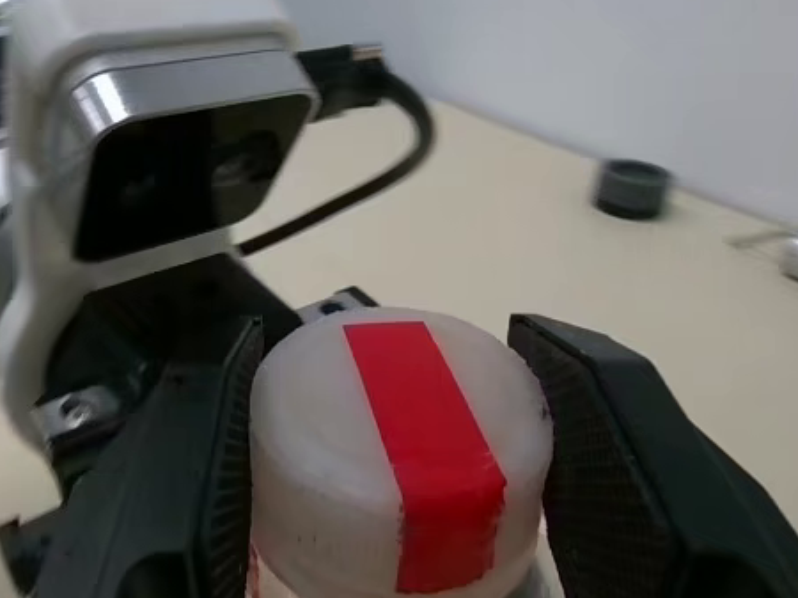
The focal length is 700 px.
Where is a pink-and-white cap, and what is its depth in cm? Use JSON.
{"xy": [396, 467], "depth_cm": 7.5}
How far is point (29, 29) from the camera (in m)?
0.11
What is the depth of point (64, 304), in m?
0.15
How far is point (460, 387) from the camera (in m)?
0.09
